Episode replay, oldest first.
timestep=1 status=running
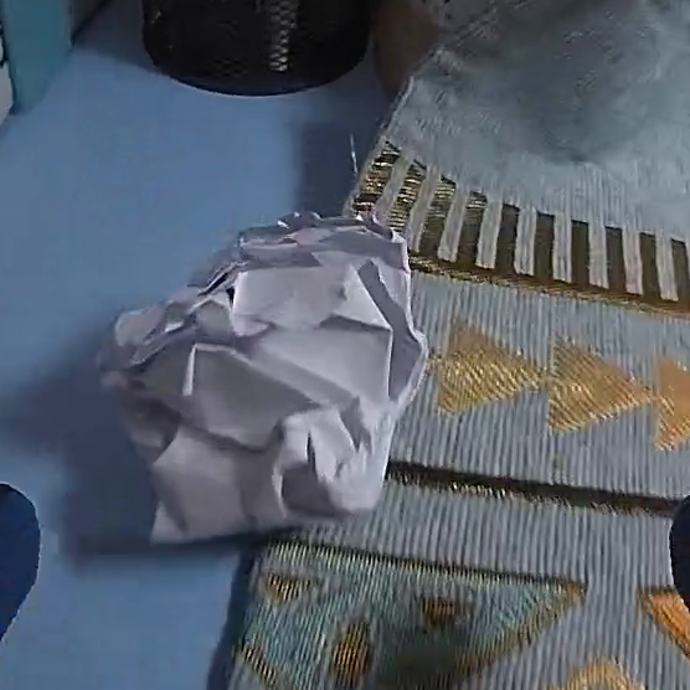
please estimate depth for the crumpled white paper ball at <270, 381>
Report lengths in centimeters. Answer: 11.8 centimetres
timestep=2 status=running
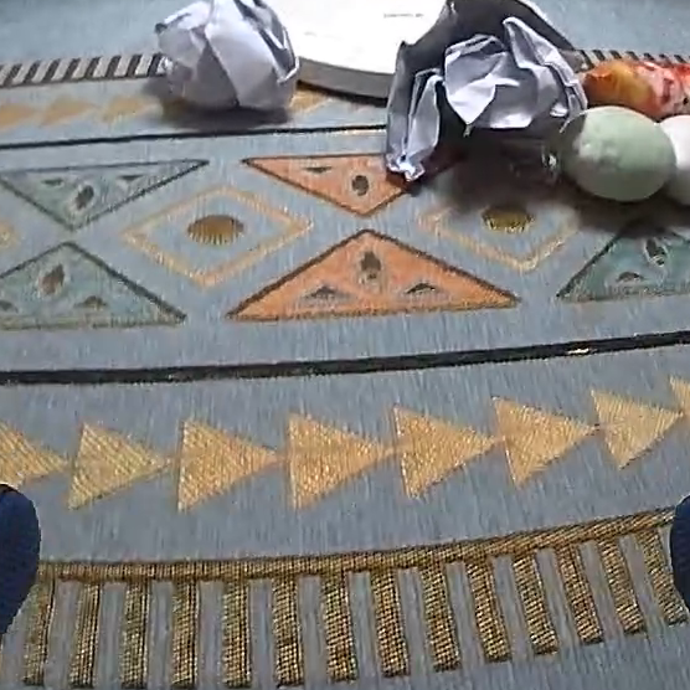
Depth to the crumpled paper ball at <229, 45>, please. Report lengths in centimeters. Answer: 27.9 centimetres
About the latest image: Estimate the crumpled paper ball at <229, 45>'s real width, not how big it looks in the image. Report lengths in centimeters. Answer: 5.1 centimetres
